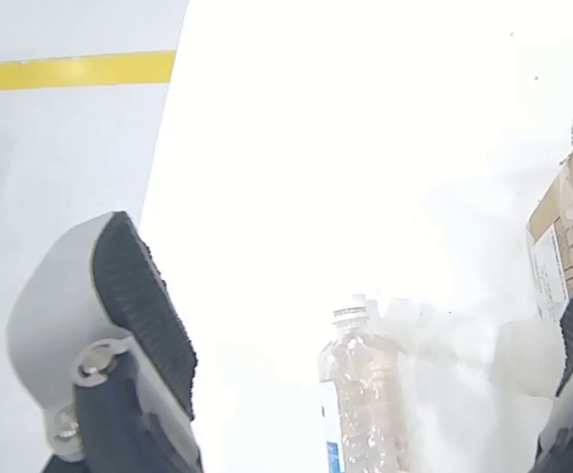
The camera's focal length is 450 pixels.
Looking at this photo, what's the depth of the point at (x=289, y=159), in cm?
45.2 cm.

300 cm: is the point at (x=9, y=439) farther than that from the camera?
No.

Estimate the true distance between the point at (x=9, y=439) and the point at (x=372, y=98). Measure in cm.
130.2 cm.

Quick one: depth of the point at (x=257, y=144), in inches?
18.4 in.

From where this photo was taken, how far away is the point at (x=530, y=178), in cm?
36.9 cm.

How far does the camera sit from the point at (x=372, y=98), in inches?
17.2 in.

